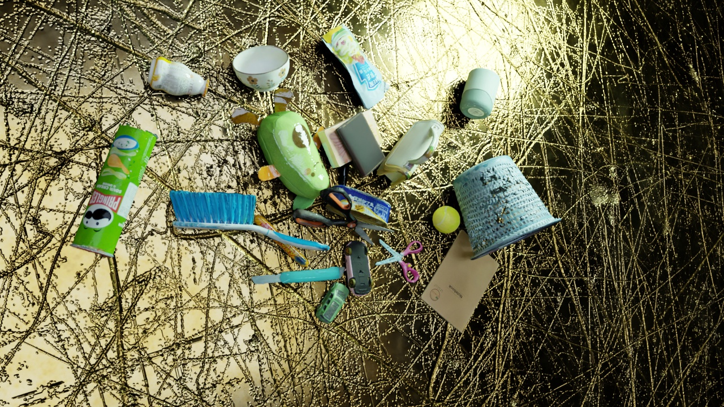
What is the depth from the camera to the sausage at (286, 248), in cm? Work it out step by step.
Opposite edges: (254, 215), (307, 266)
Real span parallel to the image plane ≈ 15.3 cm
Span in pixels = √((307 - 254)² + (266 - 215)²) = 74 px
Focal length ≈ 520 px
Depth = focal length · real span / span in pixels = 520 · 15.3 / 74 = 107.5 cm
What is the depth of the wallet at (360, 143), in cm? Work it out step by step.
Opposite edges: (349, 118), (376, 167)
Real span parallel to the image plane ≈ 12.4 cm
Span in pixels = √((376 - 349)² + (167 - 118)²) = 56 px
Depth = focal length · real span / span in pixels = 520 · 12.4 / 56 = 115.1 cm
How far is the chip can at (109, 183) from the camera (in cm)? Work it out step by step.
Opposite edges: (138, 128), (91, 251)
Real span parallel to the image plane ≈ 23.6 cm
Span in pixels = √((138 - 91)² + (251 - 128)²) = 132 px
Depth = focal length · real span / span in pixels = 520 · 23.6 / 132 = 93.0 cm
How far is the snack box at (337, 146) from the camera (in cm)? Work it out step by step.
Opposite edges: (327, 158), (380, 134)
Real span parallel to the image plane ≈ 12.8 cm
Span in pixels = √((380 - 327)² + (158 - 134)²) = 58 px
Depth = focal length · real span / span in pixels = 520 · 12.8 / 58 = 114.8 cm
